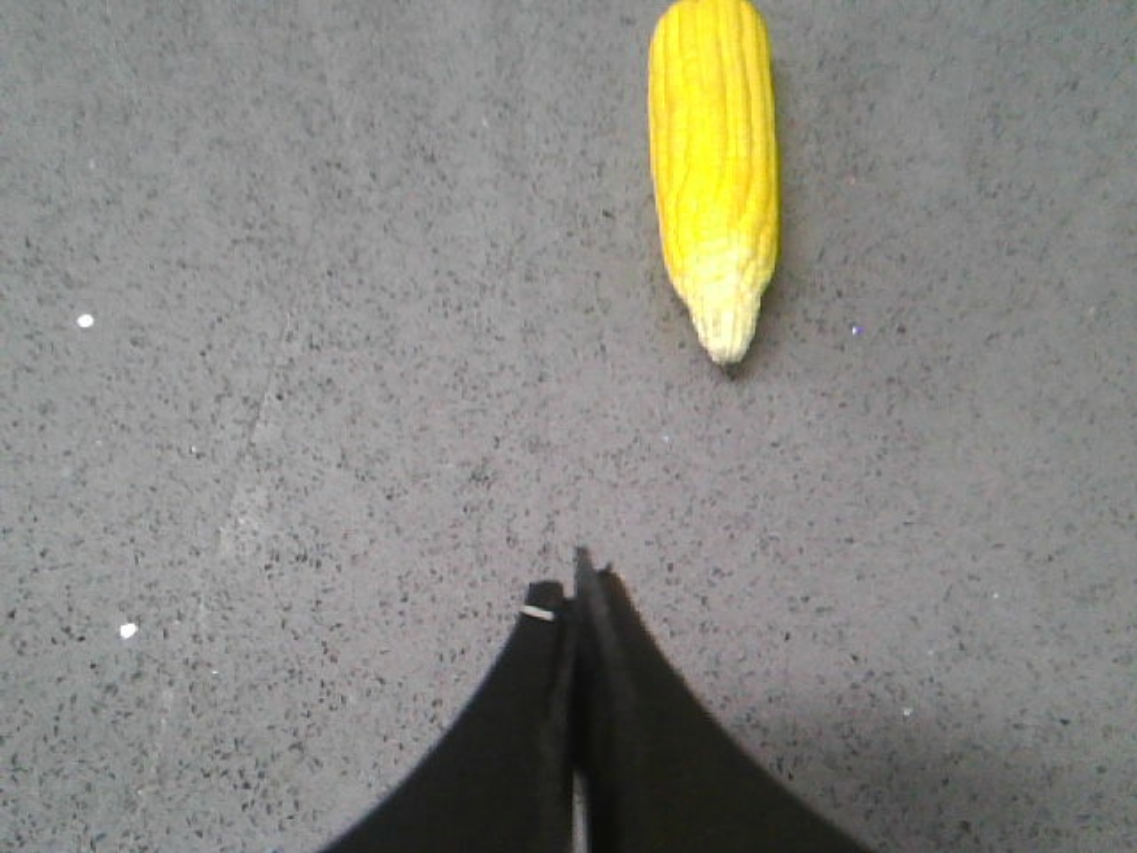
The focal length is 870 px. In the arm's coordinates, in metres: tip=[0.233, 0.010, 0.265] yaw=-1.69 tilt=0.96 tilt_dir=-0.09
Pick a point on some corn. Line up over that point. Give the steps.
Corn: at (715, 160)
Where the gripper would land: (612, 835)
Offset right in the image ≈ 0.049 m
Offset up in the image ≈ 0.217 m
Image right, in the arm's axes = (cos(yaw), sin(yaw)) = (cos(-1.69), sin(-1.69)) = (-0.119, -0.993)
Image up, in the arm's axes = (-sin(yaw), cos(yaw)) = (0.993, -0.119)
Move = offset right × image right + offset up × image up = 0.049 × (-0.119, -0.993) + 0.217 × (0.993, -0.119) = (0.210, -0.074) m
Goal = tip + move = (0.233, 0.010) + (0.210, -0.074) = (0.443, -0.064) m
Length of the move = √(0.210² + (-0.074)²) = 0.223 m
Lined up before moving (within 0.02 m)? 0.223 ≥ 0.02, so no
